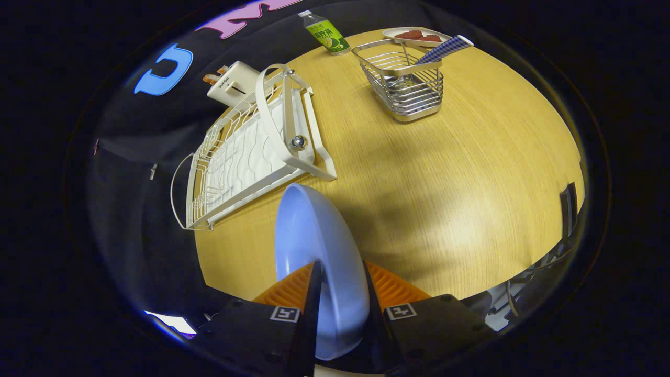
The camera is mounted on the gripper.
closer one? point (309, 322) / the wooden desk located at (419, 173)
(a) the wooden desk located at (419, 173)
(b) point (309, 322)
(b) point (309, 322)
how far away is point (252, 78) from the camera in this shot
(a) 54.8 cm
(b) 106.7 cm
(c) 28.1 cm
(c) 28.1 cm
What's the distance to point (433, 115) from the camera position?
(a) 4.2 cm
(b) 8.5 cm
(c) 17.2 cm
(c) 17.2 cm
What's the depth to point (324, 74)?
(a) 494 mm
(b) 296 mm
(b) 296 mm
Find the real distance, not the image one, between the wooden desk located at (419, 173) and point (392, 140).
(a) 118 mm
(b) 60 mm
(b) 60 mm
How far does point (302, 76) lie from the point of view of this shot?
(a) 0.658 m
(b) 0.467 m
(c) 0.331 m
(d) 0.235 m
(c) 0.331 m
